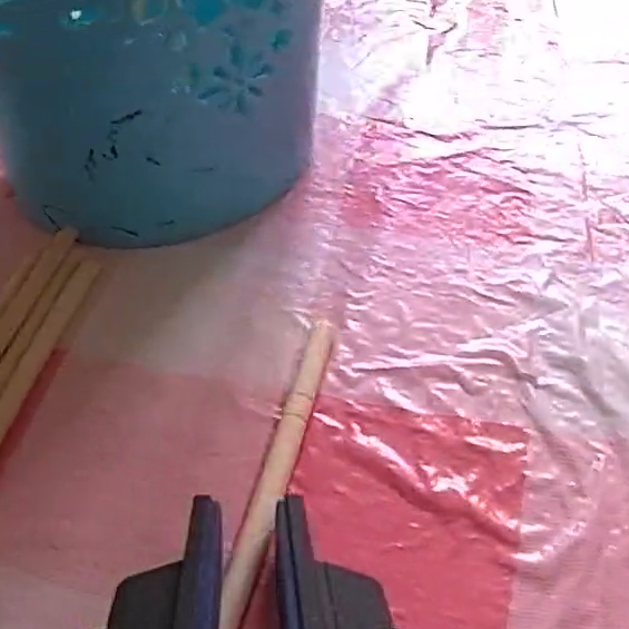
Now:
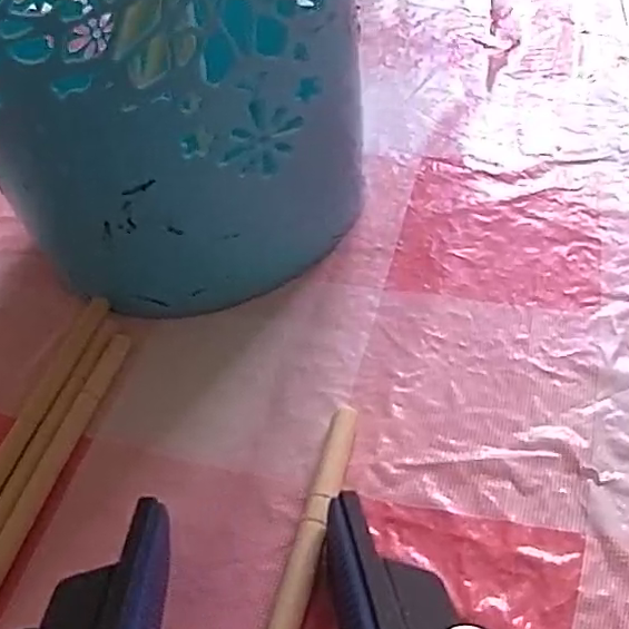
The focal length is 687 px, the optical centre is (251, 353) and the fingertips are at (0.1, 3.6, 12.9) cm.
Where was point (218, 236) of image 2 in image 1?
[191, 169]
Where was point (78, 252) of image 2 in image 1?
[56, 182]
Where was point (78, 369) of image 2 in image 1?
[48, 291]
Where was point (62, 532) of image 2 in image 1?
[39, 438]
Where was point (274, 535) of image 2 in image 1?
[250, 431]
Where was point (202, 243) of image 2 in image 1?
[176, 174]
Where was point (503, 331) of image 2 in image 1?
[444, 262]
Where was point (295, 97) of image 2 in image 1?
[269, 46]
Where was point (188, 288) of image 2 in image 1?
[158, 219]
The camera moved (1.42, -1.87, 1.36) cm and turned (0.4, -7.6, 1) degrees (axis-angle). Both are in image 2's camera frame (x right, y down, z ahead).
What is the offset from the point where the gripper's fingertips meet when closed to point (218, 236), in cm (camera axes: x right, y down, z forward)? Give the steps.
In image 1: (191, 169)
Lens distortion: small
Without the rotation = (191, 169) rotated by (-0.4, 7.6, -1) degrees = (279, 175)
Shift in x = 279 − 218 = 61 px
Pixels from centre = 279 − 251 = 28 px
Depth = (focal length × move right − pixels from centre × move ahead) / shift = (687 × 1.42 − 28 × 1.36) / 61 = (975.54 − 38.08) / 61 = 937.46 / 61 = 15.4 cm
Right of the camera = (x − centre x) × depth / focal length = (218 − 251) × 15.4 / 687 = -0.7 cm
Down from the camera = (y − centre y) × depth / focal length = (236 − 353) × 15.4 / 687 = -2.6 cm
Offset = (right, down, depth) − fingertips = (-0.7, -2.6, 15.4) − (0.1, 3.6, 12.9) = (-0.8, -6.2, 2.5) cm
Between the fingers? no
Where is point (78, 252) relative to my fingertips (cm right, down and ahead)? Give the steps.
In image 1: (56, 182)
Lens distortion: too large to triangulate
Depth ≈ 16.7 cm
Right of the camera = (x − centre x) × depth / focal length = (78 − 251) × 16.7 / 687 = -4.2 cm
Down from the camera = (y − centre y) × depth / focal length = (252 − 353) × 16.7 / 687 = -2.5 cm
Offset = (right, down, depth) − fingertips = (-4.2, -2.5, 16.7) − (0.1, 3.6, 12.9) = (-4.3, -6.1, 3.8) cm
Between the fingers? no
